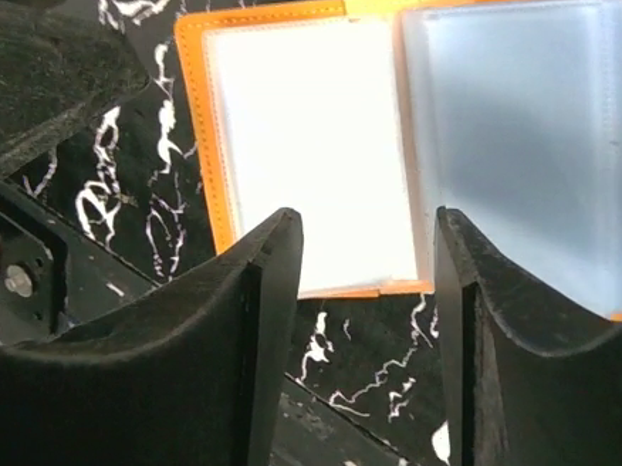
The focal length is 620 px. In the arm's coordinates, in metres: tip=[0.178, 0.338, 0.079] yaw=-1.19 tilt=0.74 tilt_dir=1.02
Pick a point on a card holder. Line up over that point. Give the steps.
Card holder: pixel (334, 129)
Where the gripper would land: (447, 162)
Offset right in the picture ≈ -0.037 m
Offset up in the picture ≈ 0.008 m
Picture right, in the arm's axes = (cos(yaw), sin(yaw)) = (cos(-1.19), sin(-1.19)) = (0.372, -0.928)
Picture up, in the arm's axes = (-sin(yaw), cos(yaw)) = (0.928, 0.372)
Move = offset right * picture right + offset up * picture up = -0.037 * (0.372, -0.928) + 0.008 * (0.928, 0.372) = (-0.006, 0.037) m
Goal = tip + move = (0.178, 0.338) + (-0.006, 0.037) = (0.172, 0.375) m
Length of the move = sqrt((-0.006)^2 + 0.037^2) = 0.037 m
Lined up already (within 0.02 m)? 0.037 >= 0.02, so no
